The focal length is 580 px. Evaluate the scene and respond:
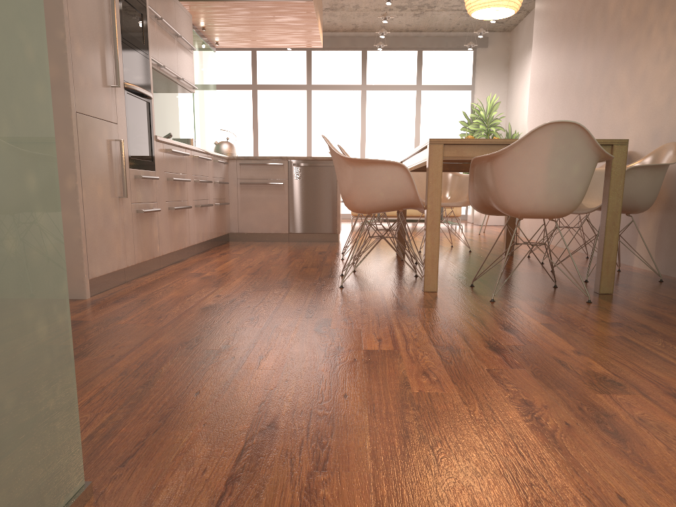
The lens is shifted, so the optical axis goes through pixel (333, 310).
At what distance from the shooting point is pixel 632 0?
4.46 meters

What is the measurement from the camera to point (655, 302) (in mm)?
2945

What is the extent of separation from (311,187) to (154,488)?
5.38 meters

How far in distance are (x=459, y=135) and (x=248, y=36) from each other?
174 inches

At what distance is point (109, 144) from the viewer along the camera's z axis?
3.16m

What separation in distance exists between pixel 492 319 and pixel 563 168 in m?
0.86

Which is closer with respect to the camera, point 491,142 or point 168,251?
point 491,142

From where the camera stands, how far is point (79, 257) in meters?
2.87

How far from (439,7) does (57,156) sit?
815 cm

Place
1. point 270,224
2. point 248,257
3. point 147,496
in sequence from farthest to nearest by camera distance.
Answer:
point 270,224
point 248,257
point 147,496

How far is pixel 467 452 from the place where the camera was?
122 centimetres

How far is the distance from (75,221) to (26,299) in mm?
2203

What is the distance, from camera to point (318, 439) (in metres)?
1.28

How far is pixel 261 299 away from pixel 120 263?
0.96 meters

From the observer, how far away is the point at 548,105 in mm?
6327

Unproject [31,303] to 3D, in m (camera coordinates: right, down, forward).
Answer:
(-0.44, -0.01, 0.85)

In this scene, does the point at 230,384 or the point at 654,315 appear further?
the point at 654,315

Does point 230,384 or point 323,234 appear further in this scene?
point 323,234

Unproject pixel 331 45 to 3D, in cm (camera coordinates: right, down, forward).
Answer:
(-5, -485, 1066)

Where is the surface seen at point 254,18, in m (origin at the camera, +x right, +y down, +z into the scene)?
(-0.97, -3.59, 7.17)

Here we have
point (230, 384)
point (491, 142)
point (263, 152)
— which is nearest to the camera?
point (230, 384)

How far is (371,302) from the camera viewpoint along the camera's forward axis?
2.88 meters

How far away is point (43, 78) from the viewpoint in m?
0.87
